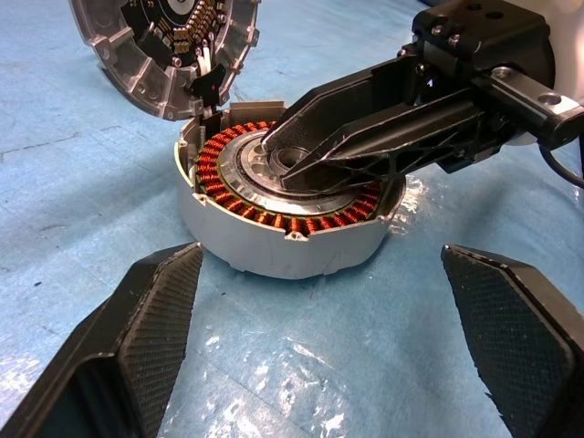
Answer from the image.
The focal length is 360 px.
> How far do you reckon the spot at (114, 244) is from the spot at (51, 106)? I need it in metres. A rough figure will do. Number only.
0.11
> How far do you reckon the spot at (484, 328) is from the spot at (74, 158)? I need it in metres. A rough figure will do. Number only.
0.18
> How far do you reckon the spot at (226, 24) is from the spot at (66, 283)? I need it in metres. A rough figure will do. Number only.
0.12
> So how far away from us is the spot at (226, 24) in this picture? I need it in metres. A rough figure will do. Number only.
0.15
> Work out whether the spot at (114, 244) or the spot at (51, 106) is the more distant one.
spot at (51, 106)
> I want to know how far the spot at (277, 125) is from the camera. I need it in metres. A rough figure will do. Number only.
0.14
